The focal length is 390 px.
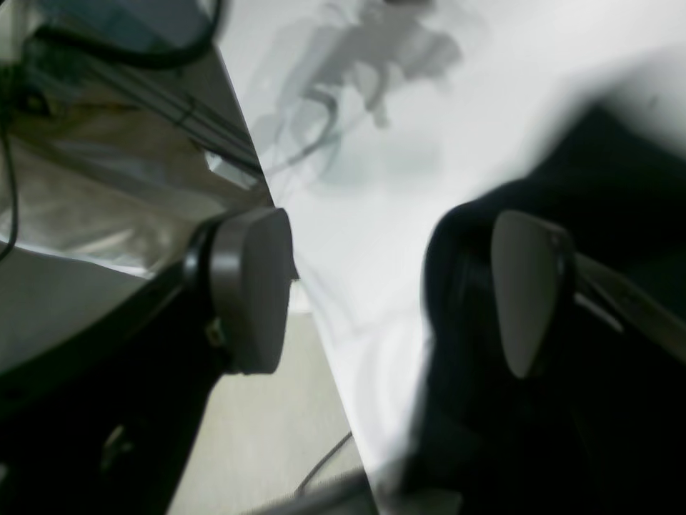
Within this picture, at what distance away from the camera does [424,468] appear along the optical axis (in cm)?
26.5

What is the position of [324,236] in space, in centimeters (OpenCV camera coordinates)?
(-1.6, -1.9, 35.6)

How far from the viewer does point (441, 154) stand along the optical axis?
0.310 m

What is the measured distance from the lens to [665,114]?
0.754 ft

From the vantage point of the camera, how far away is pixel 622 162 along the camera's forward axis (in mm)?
238

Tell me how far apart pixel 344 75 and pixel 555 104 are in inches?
7.89

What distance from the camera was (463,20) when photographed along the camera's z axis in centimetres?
32.3

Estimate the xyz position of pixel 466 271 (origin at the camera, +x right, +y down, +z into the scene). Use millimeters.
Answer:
(90, 10, 276)

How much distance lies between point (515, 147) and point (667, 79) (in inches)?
4.02

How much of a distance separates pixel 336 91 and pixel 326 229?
139 mm

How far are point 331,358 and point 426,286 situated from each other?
10.0cm

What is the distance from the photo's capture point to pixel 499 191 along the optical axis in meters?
0.277

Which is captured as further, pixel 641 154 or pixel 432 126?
pixel 432 126

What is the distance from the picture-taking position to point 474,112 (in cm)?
30.2

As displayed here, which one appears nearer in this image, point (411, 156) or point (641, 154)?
point (641, 154)

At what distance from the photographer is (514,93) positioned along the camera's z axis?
0.941 ft

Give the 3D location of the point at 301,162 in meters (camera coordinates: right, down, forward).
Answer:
(-0.039, -0.092, 0.389)

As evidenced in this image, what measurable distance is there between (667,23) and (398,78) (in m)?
0.201

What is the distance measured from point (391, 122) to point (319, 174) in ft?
0.269

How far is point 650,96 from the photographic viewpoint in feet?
0.776
